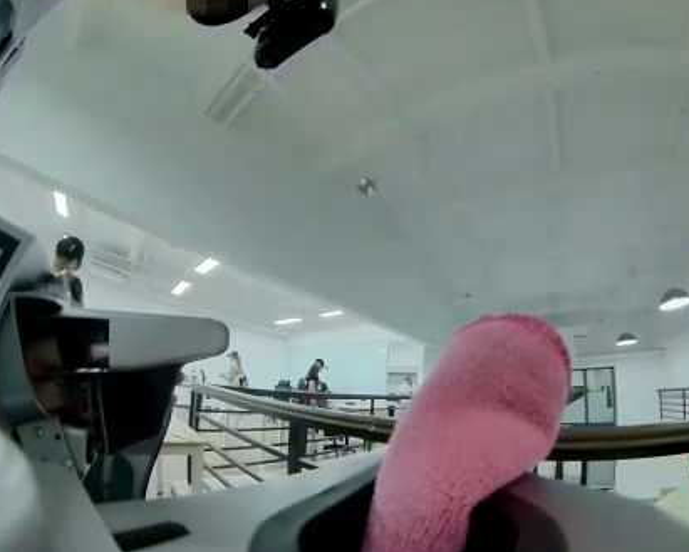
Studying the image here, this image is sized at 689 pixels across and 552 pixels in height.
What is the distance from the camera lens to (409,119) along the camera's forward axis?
241.5 centimetres

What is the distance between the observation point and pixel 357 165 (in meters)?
3.070

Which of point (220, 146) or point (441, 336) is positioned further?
point (441, 336)

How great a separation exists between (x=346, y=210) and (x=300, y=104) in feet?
4.863

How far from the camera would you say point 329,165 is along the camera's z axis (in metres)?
3.133

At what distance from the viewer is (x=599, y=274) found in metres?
3.249

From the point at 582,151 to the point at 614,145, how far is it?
0.379 meters

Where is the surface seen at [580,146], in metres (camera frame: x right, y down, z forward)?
(2.385, -1.574, 1.912)

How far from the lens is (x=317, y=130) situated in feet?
8.938

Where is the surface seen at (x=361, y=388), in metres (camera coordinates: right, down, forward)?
(0.339, 2.845, 6.072)

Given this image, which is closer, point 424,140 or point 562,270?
point 424,140

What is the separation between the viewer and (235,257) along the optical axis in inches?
107.68

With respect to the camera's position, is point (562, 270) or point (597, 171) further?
point (562, 270)

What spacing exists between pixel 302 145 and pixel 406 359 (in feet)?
16.716

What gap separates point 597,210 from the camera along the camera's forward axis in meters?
2.394

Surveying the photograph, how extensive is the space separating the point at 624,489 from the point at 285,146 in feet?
32.278

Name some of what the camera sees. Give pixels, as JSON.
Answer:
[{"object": "cloth", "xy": [461, 438]}]

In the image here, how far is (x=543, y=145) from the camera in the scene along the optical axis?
2.115 metres
